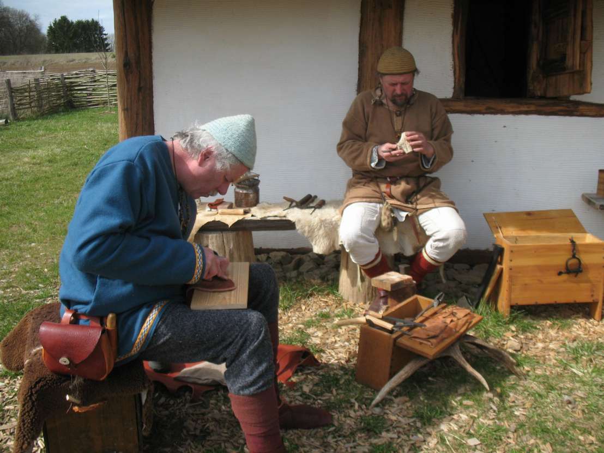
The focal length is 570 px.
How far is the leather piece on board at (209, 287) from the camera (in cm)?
242.8
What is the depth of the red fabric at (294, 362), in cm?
331.1
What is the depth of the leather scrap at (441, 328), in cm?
318.0
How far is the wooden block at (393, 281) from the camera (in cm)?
350.8
